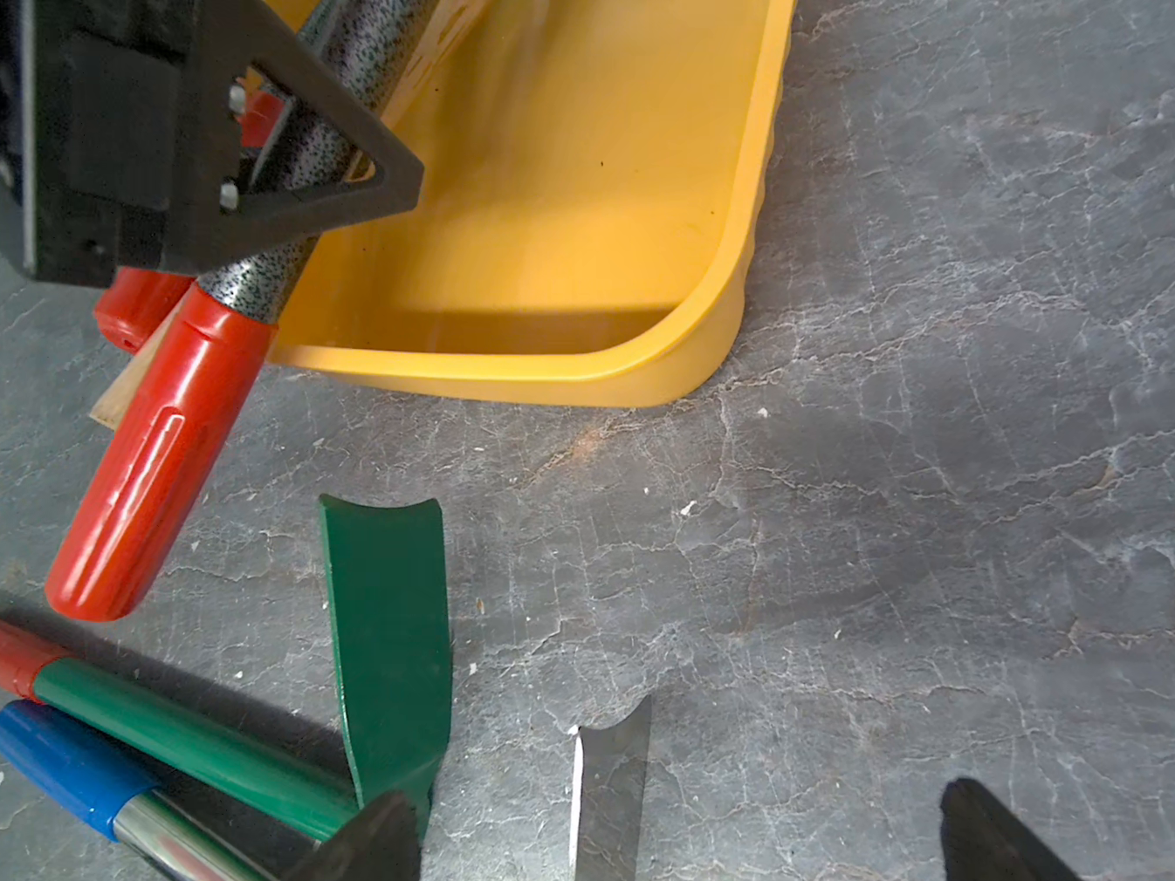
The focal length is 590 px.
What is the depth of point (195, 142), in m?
0.133
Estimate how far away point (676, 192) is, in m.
0.268
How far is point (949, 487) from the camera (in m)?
0.215
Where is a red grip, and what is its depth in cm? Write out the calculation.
Position in the image: (195, 386)
Edge pixels: (80, 619), (232, 311)
Size in the image = sqrt((232 - 80)**2 + (619 - 311)**2) = 343 px
Actual size ~ 10.6 cm
Distance from the camera = focal length * actual size / size in the image = 590 * 10.6 / 343 = 18.2 cm
